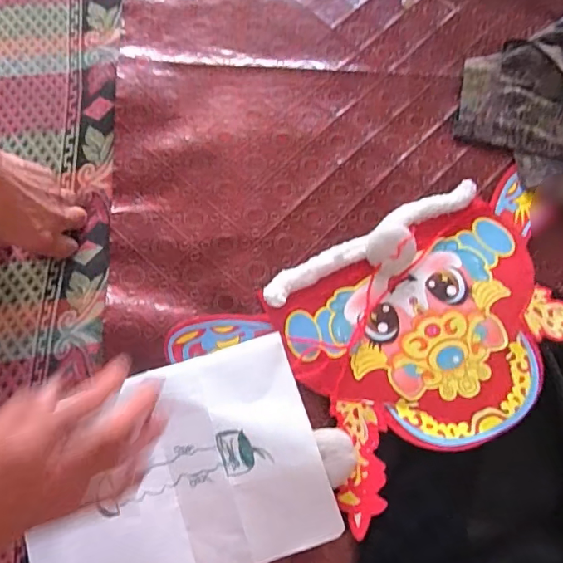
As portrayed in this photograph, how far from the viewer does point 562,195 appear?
1.694 feet

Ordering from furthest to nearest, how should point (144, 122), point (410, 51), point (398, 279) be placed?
point (410, 51) → point (144, 122) → point (398, 279)

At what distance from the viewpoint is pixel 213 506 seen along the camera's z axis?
41.4 cm

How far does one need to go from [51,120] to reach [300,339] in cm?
35.7

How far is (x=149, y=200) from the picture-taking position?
1.626 ft

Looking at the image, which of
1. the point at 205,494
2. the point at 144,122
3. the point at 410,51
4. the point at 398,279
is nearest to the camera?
the point at 205,494

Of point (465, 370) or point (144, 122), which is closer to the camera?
point (465, 370)

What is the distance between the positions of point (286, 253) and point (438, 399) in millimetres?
200

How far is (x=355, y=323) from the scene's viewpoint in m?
0.456

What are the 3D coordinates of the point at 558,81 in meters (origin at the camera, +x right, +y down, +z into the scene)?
(0.312, -0.225, 0.538)

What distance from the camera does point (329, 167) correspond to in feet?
1.688

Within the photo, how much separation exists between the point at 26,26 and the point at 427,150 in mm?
478

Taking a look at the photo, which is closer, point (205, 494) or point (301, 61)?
point (205, 494)

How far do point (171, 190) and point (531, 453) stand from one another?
427 mm

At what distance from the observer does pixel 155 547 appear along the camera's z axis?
0.410m

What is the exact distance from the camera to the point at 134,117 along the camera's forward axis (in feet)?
1.676

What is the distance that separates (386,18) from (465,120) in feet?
0.534

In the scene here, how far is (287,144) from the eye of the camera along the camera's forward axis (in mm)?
520

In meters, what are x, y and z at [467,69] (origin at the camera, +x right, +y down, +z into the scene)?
(0.213, -0.242, 0.546)

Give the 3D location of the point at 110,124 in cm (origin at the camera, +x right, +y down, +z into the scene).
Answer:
(-18.3, -16.8, 51.1)

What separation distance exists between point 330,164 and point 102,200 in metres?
0.244

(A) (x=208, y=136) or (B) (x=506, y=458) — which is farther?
(A) (x=208, y=136)

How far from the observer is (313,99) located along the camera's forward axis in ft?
1.770
